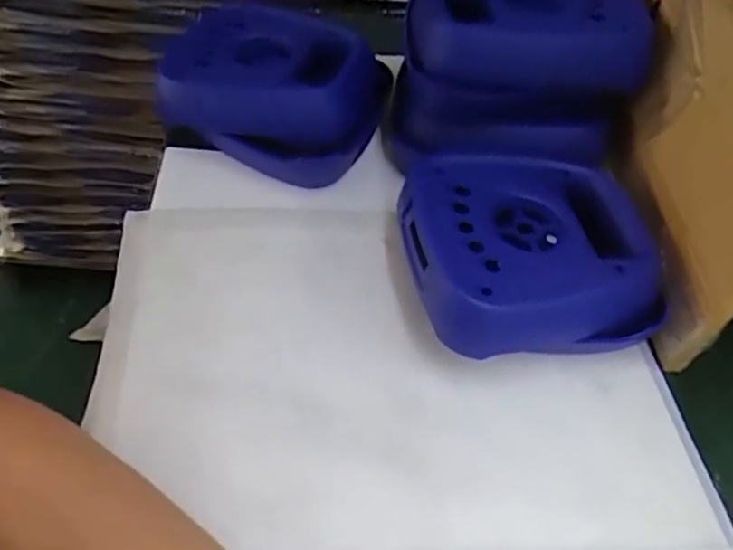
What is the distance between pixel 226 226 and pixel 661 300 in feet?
1.100

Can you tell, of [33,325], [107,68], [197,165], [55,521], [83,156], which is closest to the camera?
[55,521]

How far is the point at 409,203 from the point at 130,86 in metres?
0.764

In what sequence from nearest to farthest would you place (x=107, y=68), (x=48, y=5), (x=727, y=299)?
(x=727, y=299), (x=48, y=5), (x=107, y=68)

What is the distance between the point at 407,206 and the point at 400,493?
20.8 cm

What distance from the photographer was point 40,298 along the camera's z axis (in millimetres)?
1355

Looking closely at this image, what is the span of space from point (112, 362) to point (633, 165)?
437 mm

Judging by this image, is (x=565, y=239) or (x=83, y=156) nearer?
(x=565, y=239)

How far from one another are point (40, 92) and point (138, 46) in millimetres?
190

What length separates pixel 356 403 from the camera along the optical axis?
410 mm

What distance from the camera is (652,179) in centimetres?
47.7

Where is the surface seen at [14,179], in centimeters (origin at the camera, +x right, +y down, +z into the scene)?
(-66.1, -17.9, 113.3)

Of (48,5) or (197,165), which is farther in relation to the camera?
(48,5)

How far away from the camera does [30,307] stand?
1362 mm

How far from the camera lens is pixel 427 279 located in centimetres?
41.4

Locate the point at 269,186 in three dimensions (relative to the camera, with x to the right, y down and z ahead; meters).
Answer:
(-0.084, -0.076, 0.520)

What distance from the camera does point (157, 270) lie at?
1.471ft

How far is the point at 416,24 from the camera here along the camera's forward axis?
1.825 feet

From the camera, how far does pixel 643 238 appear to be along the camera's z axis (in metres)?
0.442

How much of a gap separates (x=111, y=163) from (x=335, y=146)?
0.775 metres

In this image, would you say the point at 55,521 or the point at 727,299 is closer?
the point at 55,521

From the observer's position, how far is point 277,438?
0.387 metres

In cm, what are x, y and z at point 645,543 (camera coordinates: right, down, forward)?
(17.0, 16.4, 36.9)
